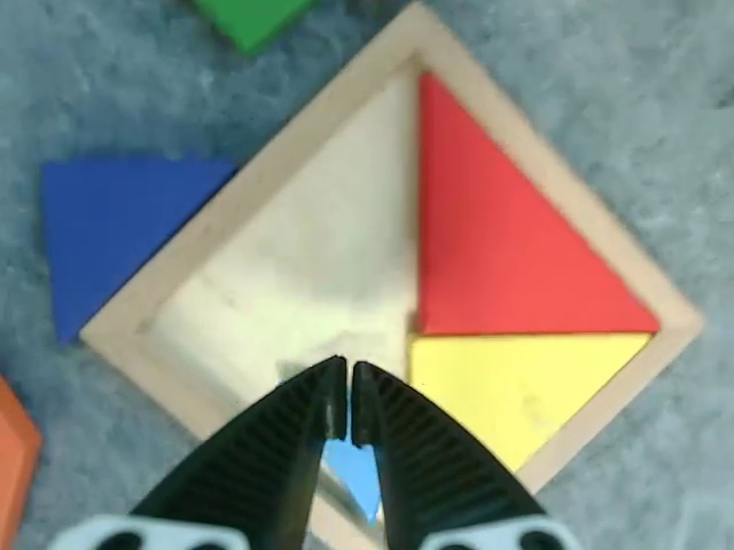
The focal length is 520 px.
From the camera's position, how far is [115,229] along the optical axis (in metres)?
0.127

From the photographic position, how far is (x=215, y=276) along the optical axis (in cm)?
13.6

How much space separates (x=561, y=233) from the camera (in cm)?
13.9

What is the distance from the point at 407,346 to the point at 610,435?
0.231 feet

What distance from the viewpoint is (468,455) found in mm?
92

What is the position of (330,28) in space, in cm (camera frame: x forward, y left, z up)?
(13.6, 1.3, 6.5)

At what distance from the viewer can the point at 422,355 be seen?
13.7 centimetres

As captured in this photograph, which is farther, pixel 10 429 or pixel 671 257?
pixel 671 257

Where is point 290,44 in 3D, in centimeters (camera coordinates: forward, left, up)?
(13.5, 2.3, 6.0)

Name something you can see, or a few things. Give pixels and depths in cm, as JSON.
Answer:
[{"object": "blue triangle", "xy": [115, 236], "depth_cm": 12.7}, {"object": "red triangle", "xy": [505, 241], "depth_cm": 13.7}, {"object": "square wooden tray", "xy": [271, 172], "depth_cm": 13.0}, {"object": "yellow triangle", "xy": [533, 384], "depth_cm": 14.2}]

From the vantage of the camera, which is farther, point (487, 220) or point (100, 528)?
point (487, 220)

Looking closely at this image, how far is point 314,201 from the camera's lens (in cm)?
13.7

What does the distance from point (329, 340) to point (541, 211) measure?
2.64 inches

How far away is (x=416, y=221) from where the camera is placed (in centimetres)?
14.1

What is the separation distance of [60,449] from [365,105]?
4.83 inches

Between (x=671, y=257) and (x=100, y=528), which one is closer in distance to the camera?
(x=100, y=528)

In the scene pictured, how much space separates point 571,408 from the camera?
0.474 ft

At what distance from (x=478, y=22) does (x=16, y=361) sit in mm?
152
